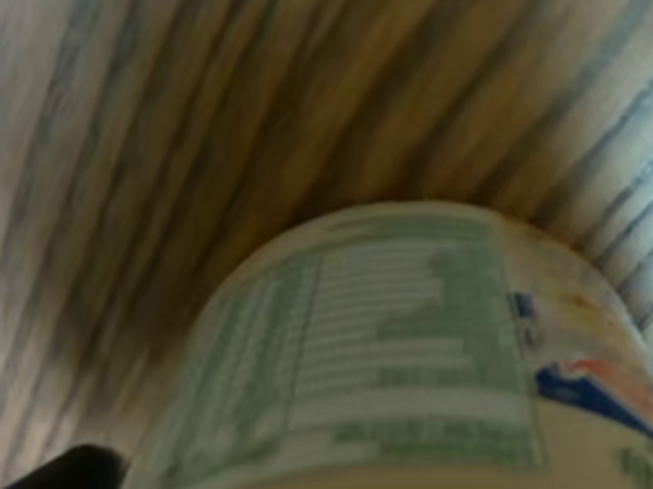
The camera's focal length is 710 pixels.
is the camera less than 74 millimeters away from the spot at (226, 162)
(Y/N) N
is the camera less than 160 millimeters away from the spot at (160, 221)
(Y/N) Y
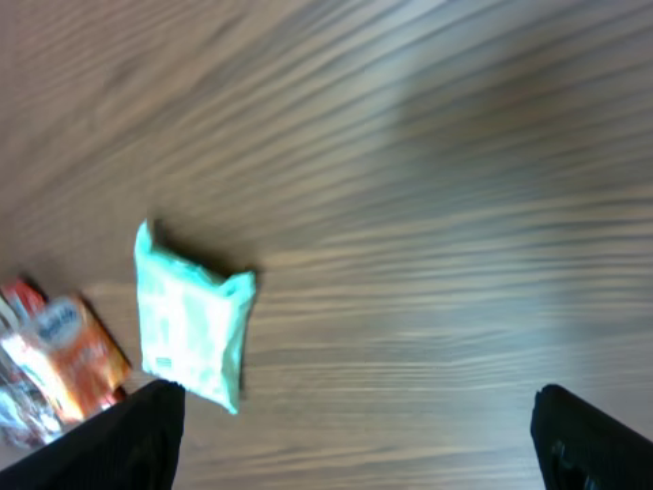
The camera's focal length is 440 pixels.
is the camera less than 100 millimeters away from the spot at (509, 330)
(Y/N) N
is the camera less than 510 millimeters away from the spot at (123, 385)
(Y/N) Y
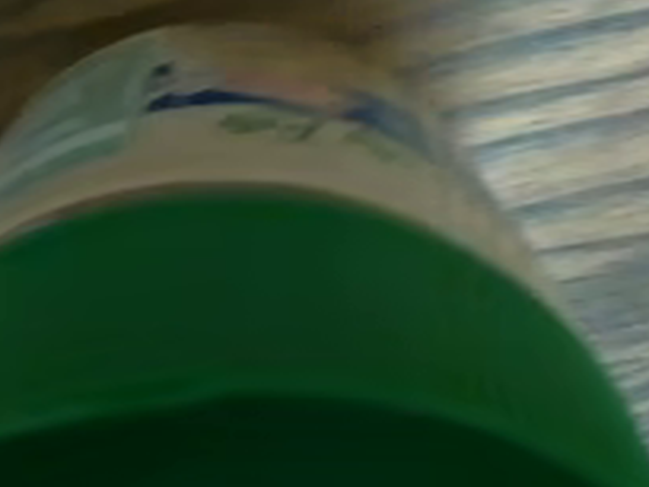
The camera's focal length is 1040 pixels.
is the camera less than 34 millimeters away from the spot at (132, 409)
(Y/N) N
is the camera less than 68 millimeters away from the spot at (501, 39)
(Y/N) N
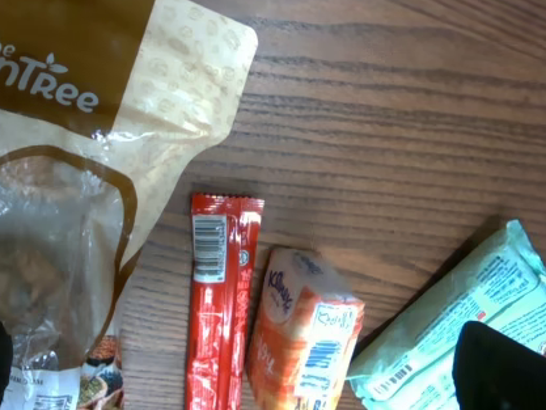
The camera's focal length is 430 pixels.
is the camera less than 200 millimeters away from the spot at (435, 169)
(Y/N) N
is the camera less than 99 millimeters away from the spot at (136, 401)
(Y/N) N
